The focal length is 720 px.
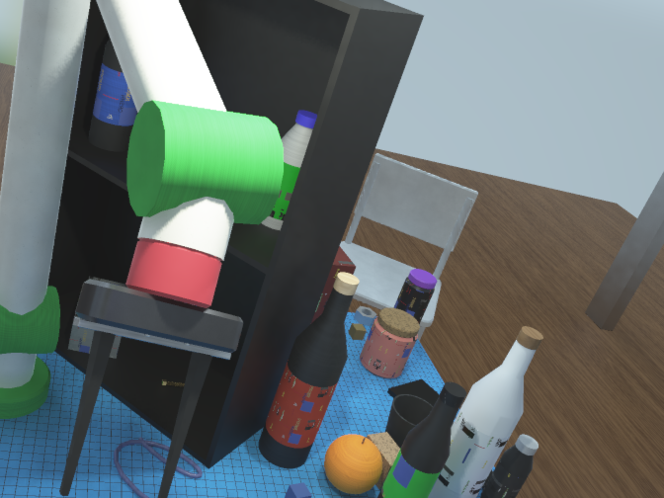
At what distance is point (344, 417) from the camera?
117.7 centimetres

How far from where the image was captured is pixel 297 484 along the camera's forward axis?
0.97 meters

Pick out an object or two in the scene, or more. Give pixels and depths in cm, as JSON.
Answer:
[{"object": "bottle", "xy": [486, 422], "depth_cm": 99.2}, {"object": "nut", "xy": [365, 315], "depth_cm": 146.2}]

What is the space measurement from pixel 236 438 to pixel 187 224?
0.56 metres

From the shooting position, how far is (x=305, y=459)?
1046 millimetres

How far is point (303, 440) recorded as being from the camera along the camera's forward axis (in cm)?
100.9

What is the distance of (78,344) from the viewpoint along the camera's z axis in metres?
1.08

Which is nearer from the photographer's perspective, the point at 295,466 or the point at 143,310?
the point at 143,310

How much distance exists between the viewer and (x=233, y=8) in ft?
3.25

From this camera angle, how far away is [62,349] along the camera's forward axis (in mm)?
1081

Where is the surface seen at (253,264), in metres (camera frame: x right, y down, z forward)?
(-0.094, 0.018, 0.860)

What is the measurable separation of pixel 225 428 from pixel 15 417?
0.919ft

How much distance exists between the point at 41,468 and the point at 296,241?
43.0 centimetres

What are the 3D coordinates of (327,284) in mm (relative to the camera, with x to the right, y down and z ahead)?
(-8, 64, 1317)

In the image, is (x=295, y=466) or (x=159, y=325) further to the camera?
(x=295, y=466)

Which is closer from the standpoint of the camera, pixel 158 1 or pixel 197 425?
pixel 158 1

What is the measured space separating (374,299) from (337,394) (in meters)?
1.36

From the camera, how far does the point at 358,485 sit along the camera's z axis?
38.95 inches
